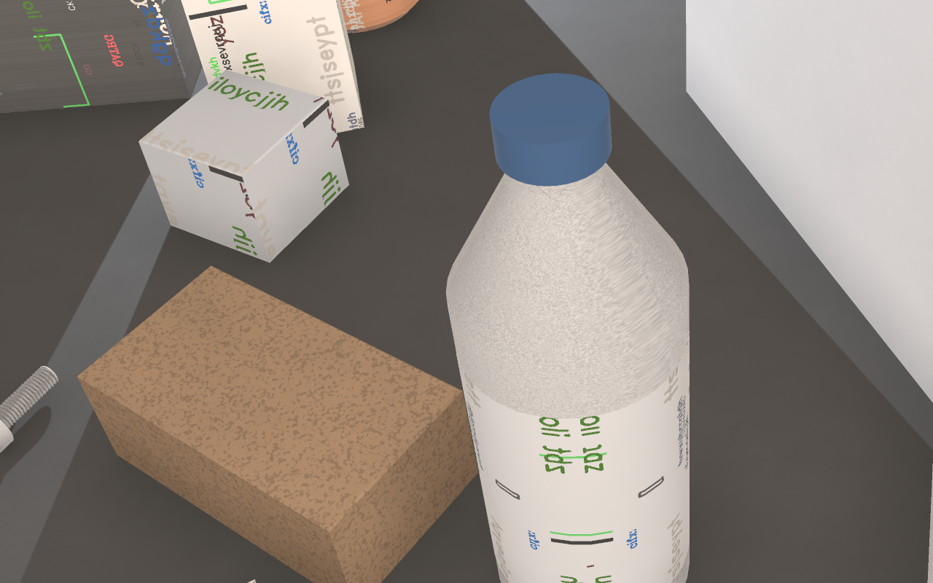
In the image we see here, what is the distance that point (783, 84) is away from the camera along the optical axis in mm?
520

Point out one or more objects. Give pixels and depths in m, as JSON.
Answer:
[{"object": "box", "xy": [285, 428], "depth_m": 0.438}, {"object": "bolt", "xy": [23, 401], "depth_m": 0.518}]

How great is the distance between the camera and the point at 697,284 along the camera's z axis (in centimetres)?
53.4

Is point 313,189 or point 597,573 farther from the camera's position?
point 313,189

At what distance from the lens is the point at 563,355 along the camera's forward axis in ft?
1.06

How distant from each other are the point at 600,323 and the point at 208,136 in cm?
30.3

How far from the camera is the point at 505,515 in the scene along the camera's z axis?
38.6cm

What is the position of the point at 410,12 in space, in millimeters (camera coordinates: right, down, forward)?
(-33, -166, 729)

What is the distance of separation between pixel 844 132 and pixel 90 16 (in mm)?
400

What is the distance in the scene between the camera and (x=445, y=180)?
0.61 m

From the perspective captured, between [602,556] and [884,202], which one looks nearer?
[602,556]

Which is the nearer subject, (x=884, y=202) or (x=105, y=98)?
(x=884, y=202)

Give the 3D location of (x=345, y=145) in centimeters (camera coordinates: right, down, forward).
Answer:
(-6.3, -7.6, 64.1)

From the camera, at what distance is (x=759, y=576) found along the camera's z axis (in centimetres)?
42.7

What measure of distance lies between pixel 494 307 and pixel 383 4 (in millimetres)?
418

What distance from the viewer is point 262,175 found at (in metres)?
0.56

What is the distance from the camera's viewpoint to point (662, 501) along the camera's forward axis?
1.237 feet

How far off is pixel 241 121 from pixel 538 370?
11.63 inches
